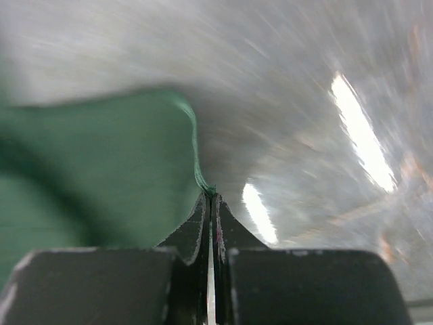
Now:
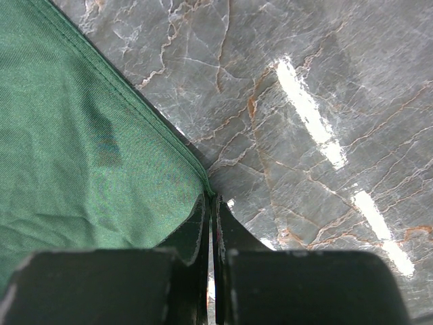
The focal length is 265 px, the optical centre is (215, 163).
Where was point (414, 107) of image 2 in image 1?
out of view
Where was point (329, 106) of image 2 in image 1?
out of view
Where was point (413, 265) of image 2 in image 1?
out of view
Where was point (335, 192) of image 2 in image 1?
out of view
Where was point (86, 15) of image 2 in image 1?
out of view
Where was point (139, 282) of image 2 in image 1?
on the gripper
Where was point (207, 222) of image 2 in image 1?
on the gripper
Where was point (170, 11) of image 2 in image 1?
out of view
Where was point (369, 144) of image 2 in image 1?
out of view
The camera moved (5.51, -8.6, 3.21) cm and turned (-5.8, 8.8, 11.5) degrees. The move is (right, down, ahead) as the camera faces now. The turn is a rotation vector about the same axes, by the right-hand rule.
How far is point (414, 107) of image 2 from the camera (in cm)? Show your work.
In image 1: out of view, so can't triangulate
Depth by eye ≈ 11.9 cm
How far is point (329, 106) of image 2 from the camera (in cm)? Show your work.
In image 1: out of view, so can't triangulate
Depth by eye ≈ 12.3 cm
